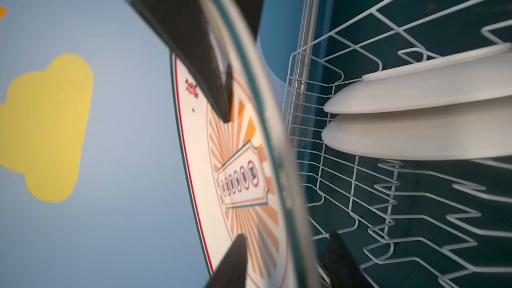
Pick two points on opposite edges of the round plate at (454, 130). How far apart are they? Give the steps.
Real size ≈ 2.7 cm
Opposite edges: (451, 105), (458, 159)
Apparent size = √((458 - 451)² + (159 - 105)²) = 54 px
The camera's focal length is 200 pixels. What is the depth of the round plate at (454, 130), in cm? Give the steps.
Distance from the camera = focal length · real size / apparent size = 200 · 2.7 / 54 = 10.0 cm
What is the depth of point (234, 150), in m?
0.123
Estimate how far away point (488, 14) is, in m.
0.234
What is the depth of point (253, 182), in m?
0.103
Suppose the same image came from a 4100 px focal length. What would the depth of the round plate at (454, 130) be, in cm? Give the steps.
Distance from the camera = focal length · real size / apparent size = 4100 · 2.7 / 54 = 205.0 cm
